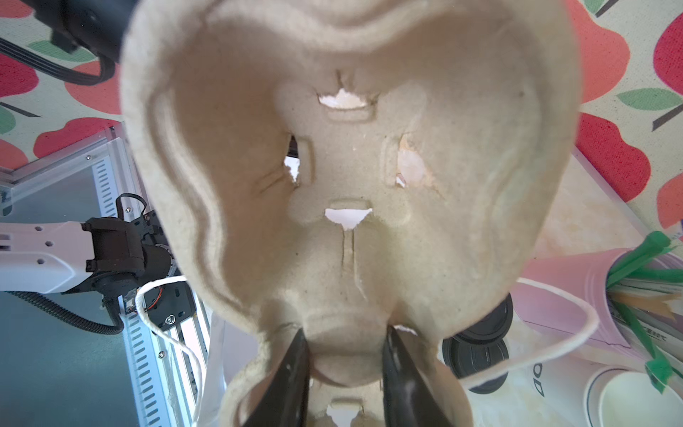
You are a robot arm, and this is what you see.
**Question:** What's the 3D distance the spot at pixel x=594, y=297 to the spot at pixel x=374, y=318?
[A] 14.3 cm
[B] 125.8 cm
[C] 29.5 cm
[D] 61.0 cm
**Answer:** [C] 29.5 cm

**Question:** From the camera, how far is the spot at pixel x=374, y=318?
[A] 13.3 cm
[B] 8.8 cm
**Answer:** [B] 8.8 cm

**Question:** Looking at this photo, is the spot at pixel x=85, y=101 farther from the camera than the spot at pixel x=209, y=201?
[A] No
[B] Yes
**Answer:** [B] Yes

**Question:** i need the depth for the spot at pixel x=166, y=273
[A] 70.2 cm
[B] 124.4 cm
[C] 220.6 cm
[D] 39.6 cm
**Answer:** [D] 39.6 cm

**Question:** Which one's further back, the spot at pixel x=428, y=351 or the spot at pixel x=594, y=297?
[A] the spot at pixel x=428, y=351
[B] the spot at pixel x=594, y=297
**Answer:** [B] the spot at pixel x=594, y=297

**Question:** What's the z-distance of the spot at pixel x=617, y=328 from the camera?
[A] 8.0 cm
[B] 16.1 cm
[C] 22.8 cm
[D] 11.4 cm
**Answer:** [C] 22.8 cm

